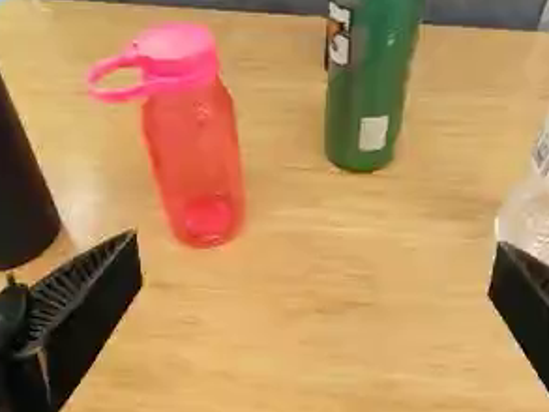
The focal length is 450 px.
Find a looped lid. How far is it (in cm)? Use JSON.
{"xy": [175, 55], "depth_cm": 26.5}
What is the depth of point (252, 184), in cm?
42.2
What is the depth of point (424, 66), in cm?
59.9
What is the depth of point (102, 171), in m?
0.430
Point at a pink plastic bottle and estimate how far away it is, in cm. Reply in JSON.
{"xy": [188, 111], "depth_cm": 28.5}
